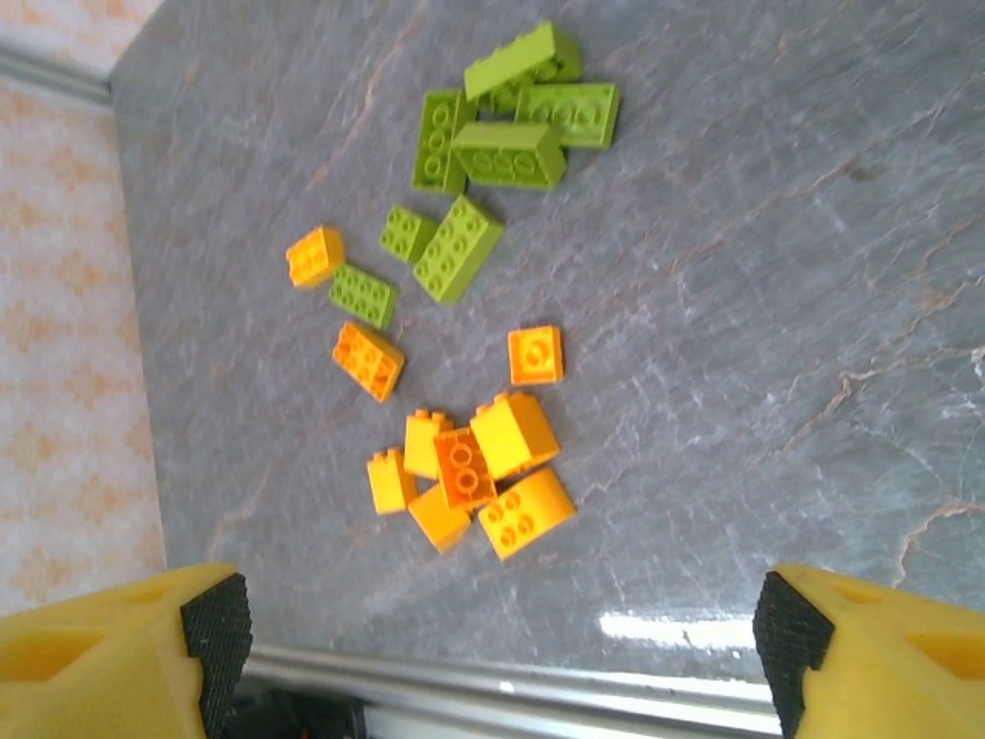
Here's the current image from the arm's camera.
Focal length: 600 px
In this gripper-camera view, which is farther from the fingertips: the green brick at <542, 54> or the small green lego at <357, 291>?
The small green lego.
How do I get the lime green lego at <467, 237> to the location of the green brick at <542, 54>? Answer in camera directions: left/right, up/down, forward/back. (in millimetres) A rough figure will do.
Right: 44 millimetres, up: 91 millimetres, back: 51 millimetres.
